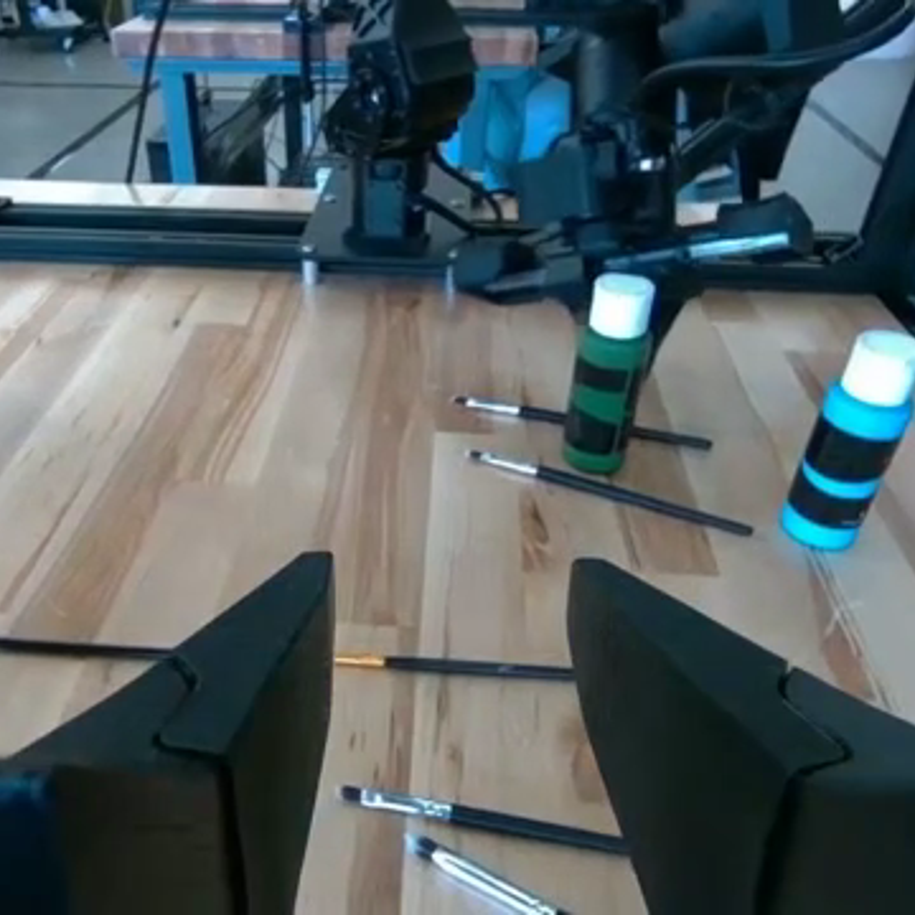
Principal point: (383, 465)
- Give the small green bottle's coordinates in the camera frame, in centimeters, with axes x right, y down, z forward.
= (10.9, -5.6, 38.3)
